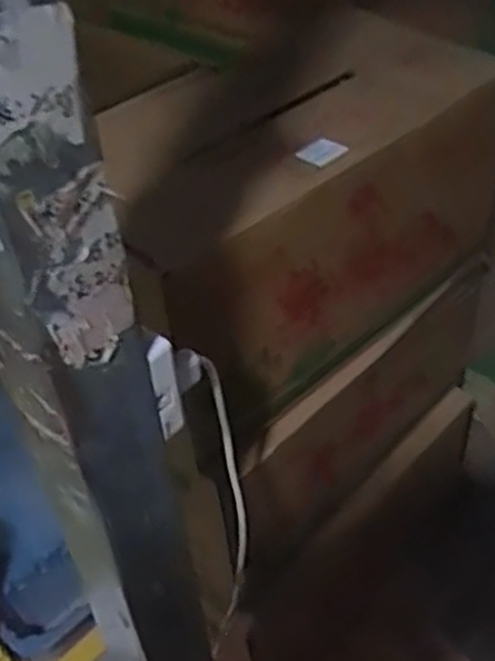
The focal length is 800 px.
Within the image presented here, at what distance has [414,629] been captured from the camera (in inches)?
47.55

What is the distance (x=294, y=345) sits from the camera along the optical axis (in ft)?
2.999

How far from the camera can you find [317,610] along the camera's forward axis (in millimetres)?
1105

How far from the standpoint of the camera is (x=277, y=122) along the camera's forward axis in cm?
91.8

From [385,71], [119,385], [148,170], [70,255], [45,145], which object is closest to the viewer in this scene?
[45,145]

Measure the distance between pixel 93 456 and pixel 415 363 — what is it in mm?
769

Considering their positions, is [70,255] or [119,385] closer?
[70,255]

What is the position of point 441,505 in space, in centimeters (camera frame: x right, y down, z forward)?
(35.5, 32.1, 144.7)

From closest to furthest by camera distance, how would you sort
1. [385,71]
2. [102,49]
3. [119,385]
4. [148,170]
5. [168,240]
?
[119,385], [168,240], [148,170], [385,71], [102,49]

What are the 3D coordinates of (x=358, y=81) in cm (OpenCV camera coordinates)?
(14.2, -31.6, 100.9)

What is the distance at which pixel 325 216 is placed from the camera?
2.830ft

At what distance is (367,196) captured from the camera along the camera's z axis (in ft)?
2.943

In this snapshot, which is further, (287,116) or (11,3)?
(287,116)

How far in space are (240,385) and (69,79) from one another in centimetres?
47.8

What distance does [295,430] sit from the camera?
980 millimetres

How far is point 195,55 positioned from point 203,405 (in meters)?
0.623

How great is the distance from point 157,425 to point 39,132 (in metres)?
0.261

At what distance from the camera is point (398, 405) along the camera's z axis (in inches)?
48.83

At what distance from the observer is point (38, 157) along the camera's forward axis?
1.463 ft

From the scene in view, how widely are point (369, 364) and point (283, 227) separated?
0.999 ft

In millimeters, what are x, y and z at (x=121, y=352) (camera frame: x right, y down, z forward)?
(-89, 15, 570)

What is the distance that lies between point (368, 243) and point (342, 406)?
0.241 meters

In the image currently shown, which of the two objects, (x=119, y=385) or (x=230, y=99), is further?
(x=230, y=99)
